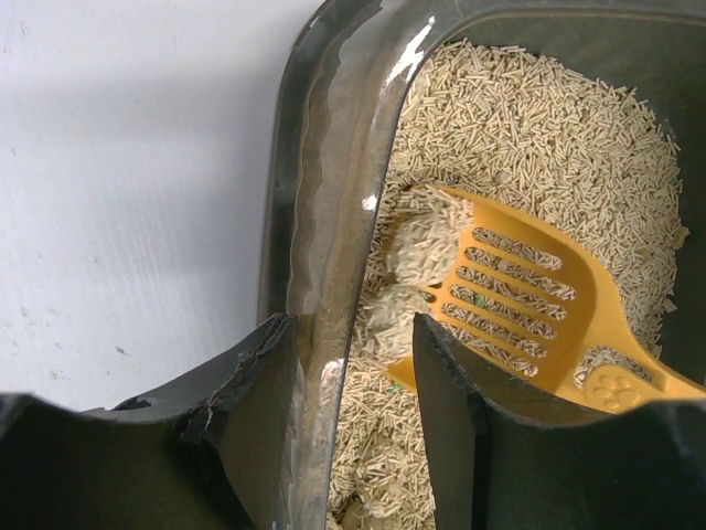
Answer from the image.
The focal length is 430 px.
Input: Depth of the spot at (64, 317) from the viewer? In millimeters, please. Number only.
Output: 213
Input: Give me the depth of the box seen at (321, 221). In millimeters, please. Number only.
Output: 136
